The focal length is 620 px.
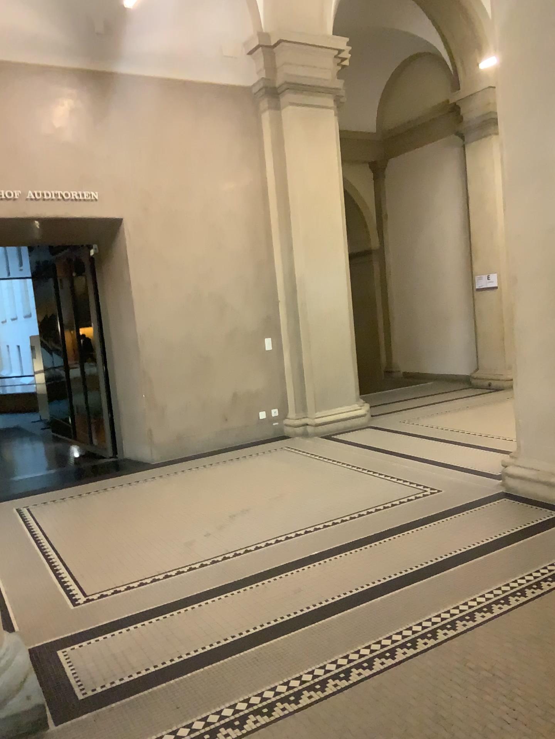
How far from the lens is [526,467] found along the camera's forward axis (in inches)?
180

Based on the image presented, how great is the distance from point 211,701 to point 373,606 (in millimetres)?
1002

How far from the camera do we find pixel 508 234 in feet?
15.2

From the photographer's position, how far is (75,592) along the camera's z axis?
360 centimetres

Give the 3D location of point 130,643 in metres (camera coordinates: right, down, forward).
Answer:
(-0.71, 1.37, 2.98)

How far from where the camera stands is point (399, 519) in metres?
4.30

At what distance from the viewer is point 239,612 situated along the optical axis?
10.5 feet

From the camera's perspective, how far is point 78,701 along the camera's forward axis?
8.30 ft

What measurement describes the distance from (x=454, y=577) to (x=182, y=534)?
1.97 m

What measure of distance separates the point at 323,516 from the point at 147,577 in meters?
1.39

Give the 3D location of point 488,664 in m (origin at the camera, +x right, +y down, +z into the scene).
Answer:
(0.88, 1.26, 2.57)

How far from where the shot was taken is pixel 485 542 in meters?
3.75

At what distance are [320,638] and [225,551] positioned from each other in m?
1.30

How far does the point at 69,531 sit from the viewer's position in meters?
4.65

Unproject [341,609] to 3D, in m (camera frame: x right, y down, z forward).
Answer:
(0.33, 1.26, 3.13)

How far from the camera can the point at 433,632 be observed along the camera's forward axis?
2828mm
